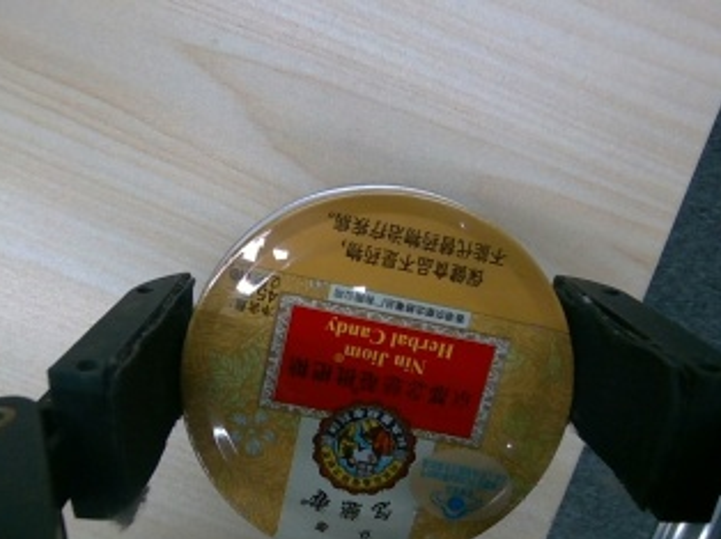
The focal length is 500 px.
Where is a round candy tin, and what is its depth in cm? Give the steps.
Position in the image: (377, 354)
Edge pixels: (184, 366), (570, 366)
Size in the image = 570 - 184 = 386 px
Physical size ~ 6.3 cm
Distance from the camera = focal length * physical size / size in the image = 500 * 6.3 / 386 = 8.2 cm
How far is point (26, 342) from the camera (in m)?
0.136
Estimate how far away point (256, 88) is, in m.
0.134
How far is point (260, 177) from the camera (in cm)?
13.5
